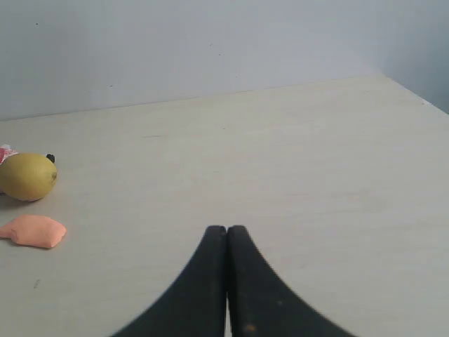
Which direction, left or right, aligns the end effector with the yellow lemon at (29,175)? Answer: Left.
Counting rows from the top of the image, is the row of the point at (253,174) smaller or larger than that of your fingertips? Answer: Smaller.
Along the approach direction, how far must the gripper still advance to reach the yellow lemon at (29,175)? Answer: 28 centimetres.
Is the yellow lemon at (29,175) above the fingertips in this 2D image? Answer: Yes.
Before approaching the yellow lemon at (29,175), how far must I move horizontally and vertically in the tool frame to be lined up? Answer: Left by 23 centimetres, then down by 9 centimetres.
